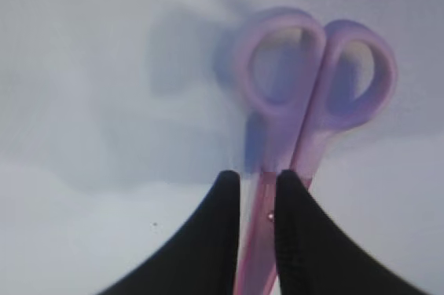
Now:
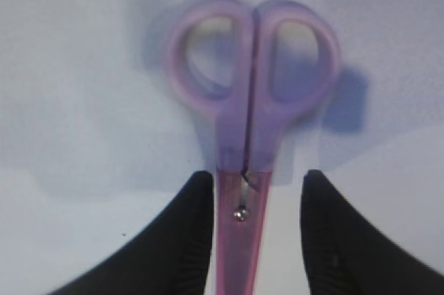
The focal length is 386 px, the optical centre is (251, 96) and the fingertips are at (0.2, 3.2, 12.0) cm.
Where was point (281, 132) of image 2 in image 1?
[329, 143]
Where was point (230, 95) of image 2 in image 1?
[290, 102]
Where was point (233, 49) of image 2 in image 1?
[301, 61]
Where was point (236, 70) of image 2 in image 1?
[300, 79]
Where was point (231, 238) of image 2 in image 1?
[262, 239]
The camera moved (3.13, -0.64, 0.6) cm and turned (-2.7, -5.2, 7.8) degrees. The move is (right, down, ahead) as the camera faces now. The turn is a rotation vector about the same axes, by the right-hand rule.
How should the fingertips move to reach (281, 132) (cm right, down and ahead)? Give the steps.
Same point in image 1: (329, 143)
Lens distortion: small
Without the rotation = (329, 143) rotated by (2.7, 5.2, -7.8) degrees = (370, 112)
Disparity in x = 370 − 281 = 89 px
Pixels from centre = 370 − 251 = 119 px
Depth = (focal length × move right − pixels from centre × move ahead) / disparity = (386 × 3.13 − 119 × 0.6) / 89 = (1208.18 − 71.4) / 89 = 1136.78 / 89 = 12.8 cm
Right of the camera = (x − centre x) × depth / focal length = (281 − 251) × 12.8 / 386 = 1.0 cm
Down from the camera = (y − centre y) × depth / focal length = (132 − 96) × 12.8 / 386 = 1.2 cm
Offset = (right, down, depth) − fingertips = (1.0, 1.2, 12.8) − (0.2, 3.2, 12.0) = (0.8, -2.0, 0.8) cm
Between the fingers? maybe
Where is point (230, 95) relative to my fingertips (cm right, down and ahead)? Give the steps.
Same point in image 1: (290, 102)
Lens distortion: small
Without the rotation = (290, 102) rotated by (2.7, 5.2, -7.8) degrees = (325, 76)
Disparity in x = 325 − 230 = 95 px
Pixels from centre = 325 − 251 = 74 px
Depth = (focal length × move right − pixels from centre × move ahead) / disparity = (386 × 3.13 − 74 × 0.6) / 95 = (1208.18 − 44.4) / 95 = 1163.78 / 95 = 12.3 cm
Right of the camera = (x − centre x) × depth / focal length = (230 − 251) × 12.3 / 386 = -0.7 cm
Down from the camera = (y − centre y) × depth / focal length = (95 − 96) × 12.3 / 386 = 0.0 cm
Offset = (right, down, depth) − fingertips = (-0.7, 0.0, 12.3) − (0.2, 3.2, 12.0) = (-0.9, -3.2, 0.3) cm
Between the fingers? no
